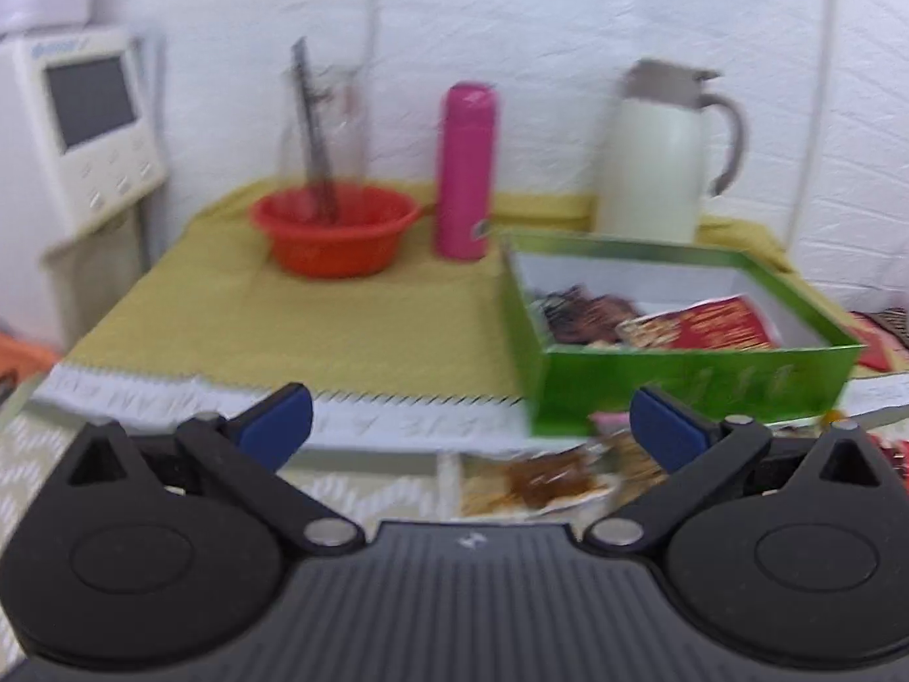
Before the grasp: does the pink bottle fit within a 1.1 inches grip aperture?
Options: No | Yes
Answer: No
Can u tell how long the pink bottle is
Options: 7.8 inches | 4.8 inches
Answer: 7.8 inches
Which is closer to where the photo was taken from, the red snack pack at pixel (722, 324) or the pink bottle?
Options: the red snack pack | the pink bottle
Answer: the red snack pack
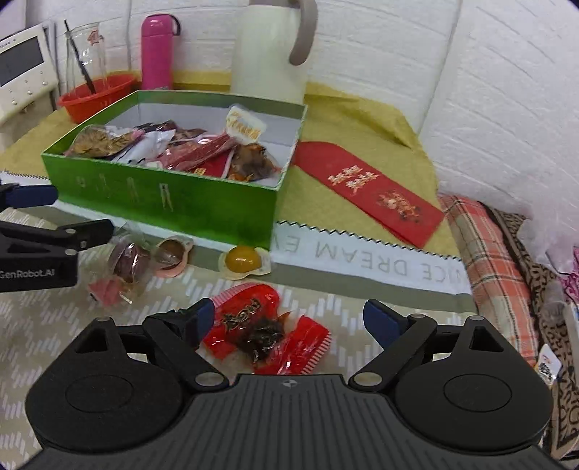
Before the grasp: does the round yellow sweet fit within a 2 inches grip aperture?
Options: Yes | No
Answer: Yes
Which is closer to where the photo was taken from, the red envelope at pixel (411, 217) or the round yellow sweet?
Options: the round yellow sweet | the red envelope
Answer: the round yellow sweet
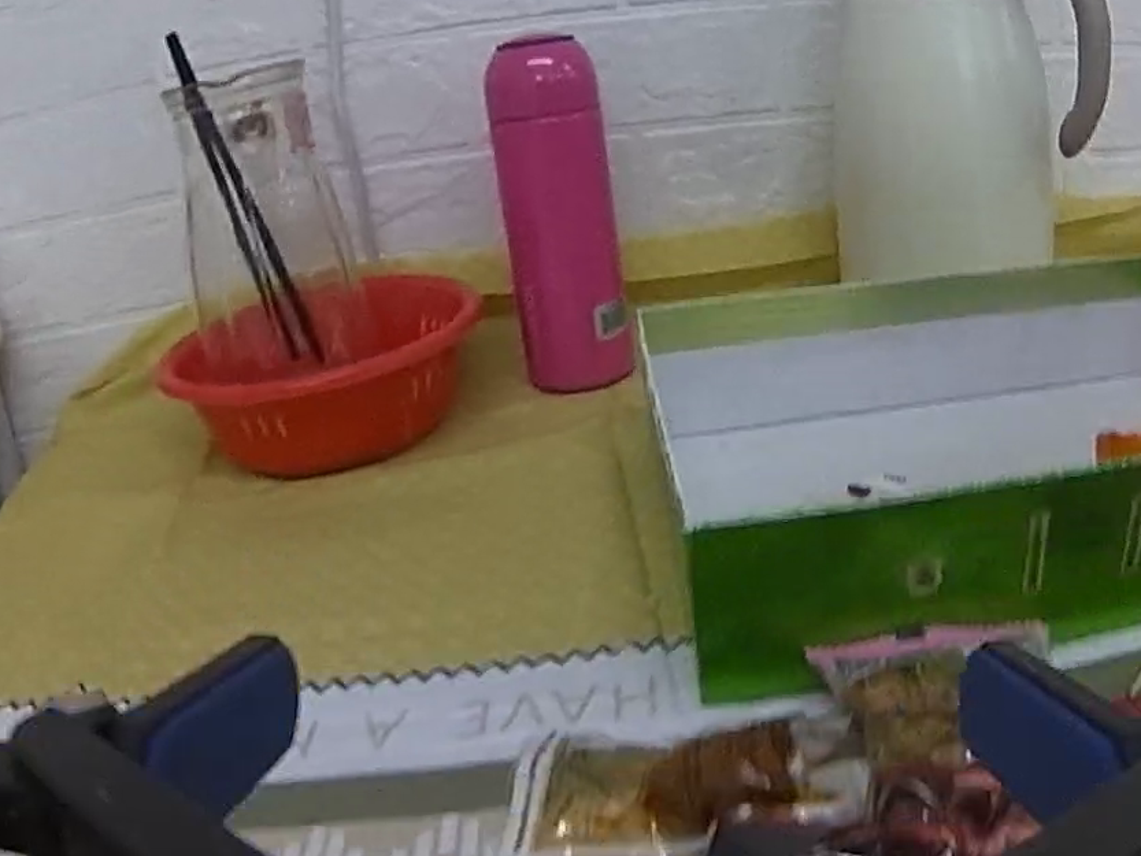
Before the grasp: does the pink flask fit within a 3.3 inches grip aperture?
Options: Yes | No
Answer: Yes
